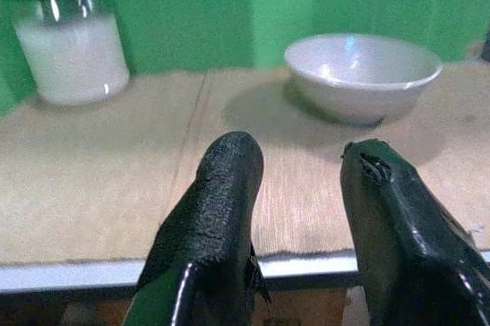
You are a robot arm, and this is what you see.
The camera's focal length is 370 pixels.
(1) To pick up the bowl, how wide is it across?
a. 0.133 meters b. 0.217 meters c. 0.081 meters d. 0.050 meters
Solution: a
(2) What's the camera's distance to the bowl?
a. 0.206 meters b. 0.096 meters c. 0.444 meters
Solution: c
